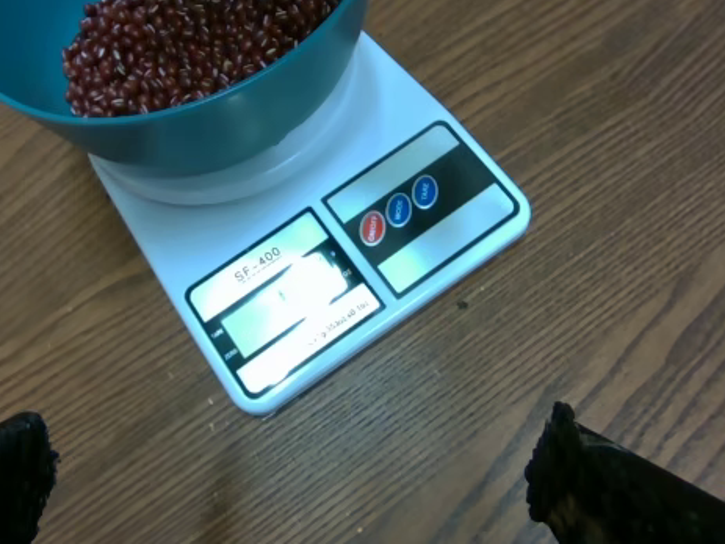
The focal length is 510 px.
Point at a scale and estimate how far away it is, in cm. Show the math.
Pixel: (306, 243)
Endpoints: (167, 293), (452, 116)
Apparent size = sqrt((452 - 167)^2 + (293 - 116)^2) = 335 px
Physical size: about 15.2 cm
Depth = focal length * physical size / apparent size = 510 * 15.2 / 335 = 23.1 cm
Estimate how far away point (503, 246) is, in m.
0.217
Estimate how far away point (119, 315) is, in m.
0.246
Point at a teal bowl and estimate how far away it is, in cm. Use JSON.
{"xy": [16, 16], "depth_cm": 21.9}
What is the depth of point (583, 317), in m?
0.214
